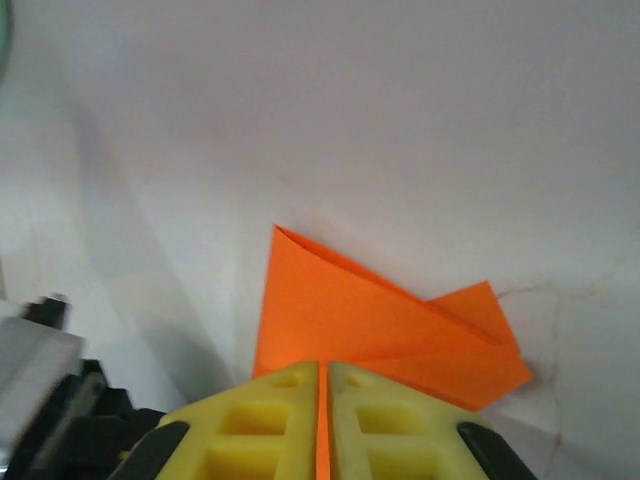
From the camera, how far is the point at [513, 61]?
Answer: 8.5cm
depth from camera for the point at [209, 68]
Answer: 16.0cm
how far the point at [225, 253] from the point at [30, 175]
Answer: 31.9cm
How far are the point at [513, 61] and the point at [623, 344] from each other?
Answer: 6.4cm
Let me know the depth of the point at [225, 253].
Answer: 16.9cm
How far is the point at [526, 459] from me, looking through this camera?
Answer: 9.5cm
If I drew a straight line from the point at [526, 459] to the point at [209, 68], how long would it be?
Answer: 16.9cm
